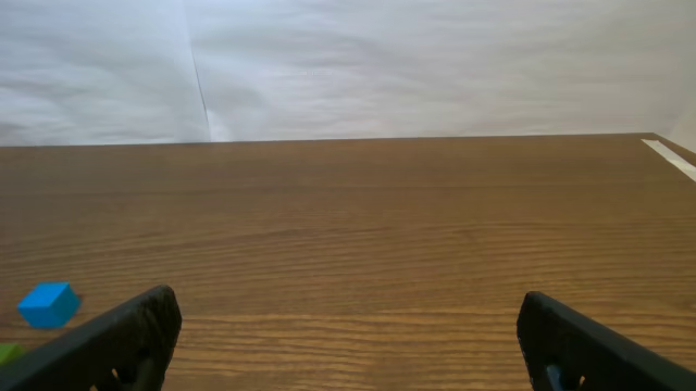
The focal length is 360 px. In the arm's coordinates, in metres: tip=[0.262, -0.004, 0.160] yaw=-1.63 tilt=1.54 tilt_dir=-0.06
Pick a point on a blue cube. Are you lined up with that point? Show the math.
Blue cube: at (49, 304)
Where the gripper would land if it went straight down: below the picture
Gap right in the picture ≈ -0.251 m
Gap up in the picture ≈ 0.133 m
Picture right, in the arm's axes = (cos(yaw), sin(yaw)) = (cos(-1.63), sin(-1.63)) = (-0.059, -0.998)
Picture up, in the arm's axes = (-sin(yaw), cos(yaw)) = (0.998, -0.059)
Move = gap right × picture right + gap up × picture up = -0.251 × (-0.059, -0.998) + 0.133 × (0.998, -0.059) = (0.148, 0.243) m
New position = tip + move = (0.262, -0.004) + (0.148, 0.243) = (0.410, 0.239) m
Length of the move = √(0.148² + 0.243²) = 0.285 m
Lined up (within 0.02 m)? 0.285 ≥ 0.02, so no
